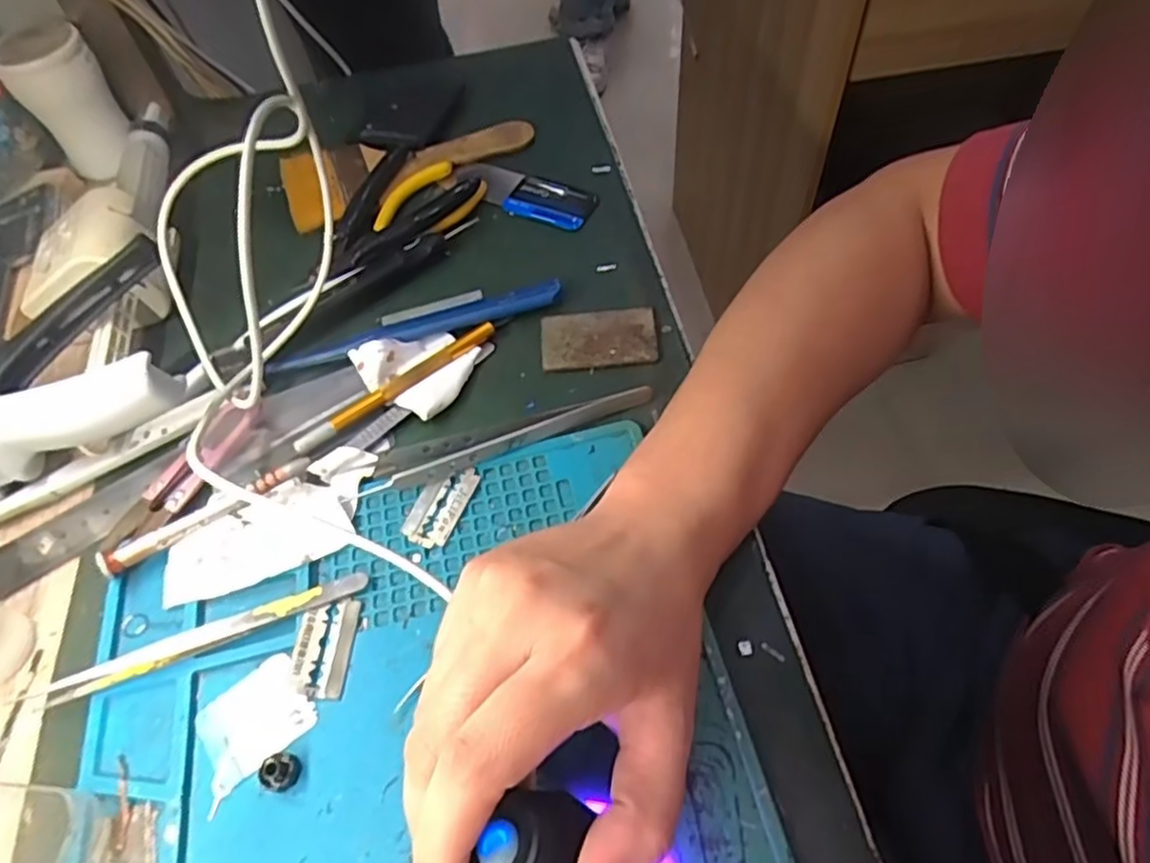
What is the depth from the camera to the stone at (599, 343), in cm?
36.4
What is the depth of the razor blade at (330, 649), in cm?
28.3
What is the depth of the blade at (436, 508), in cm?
31.7
